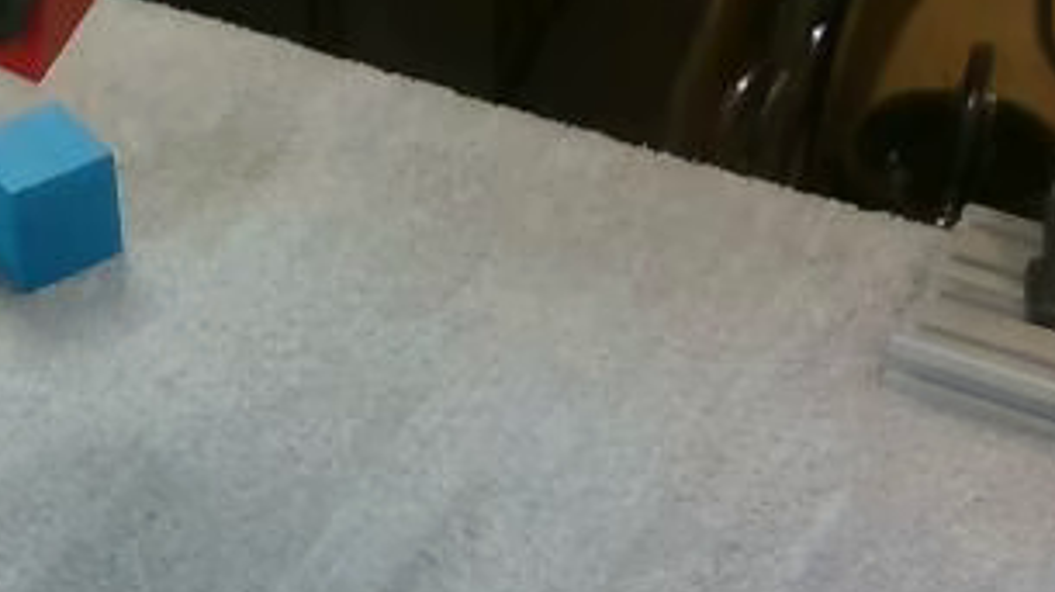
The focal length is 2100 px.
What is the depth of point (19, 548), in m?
0.50
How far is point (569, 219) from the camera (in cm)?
60.1
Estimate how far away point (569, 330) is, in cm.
56.4
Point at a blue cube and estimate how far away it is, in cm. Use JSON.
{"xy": [39, 199], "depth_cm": 56.1}
